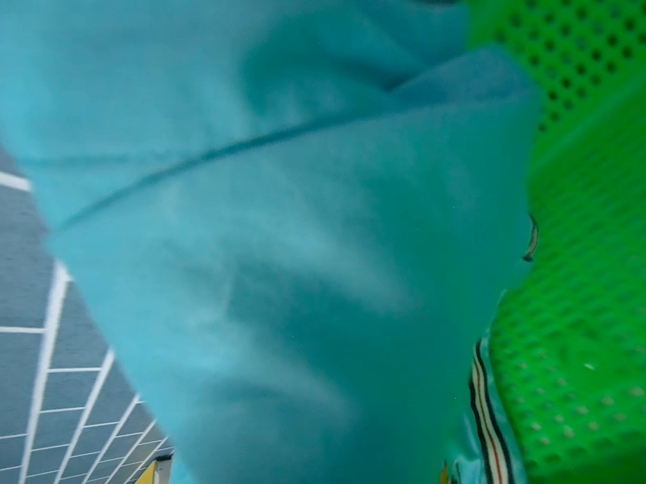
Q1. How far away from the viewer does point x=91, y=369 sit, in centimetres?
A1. ~26 centimetres

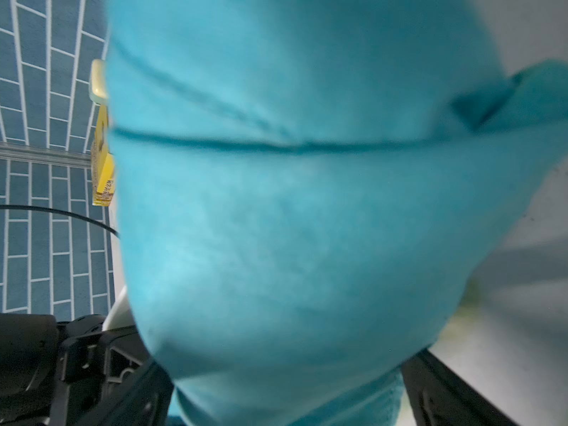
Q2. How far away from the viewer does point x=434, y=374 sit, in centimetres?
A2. ~7 centimetres

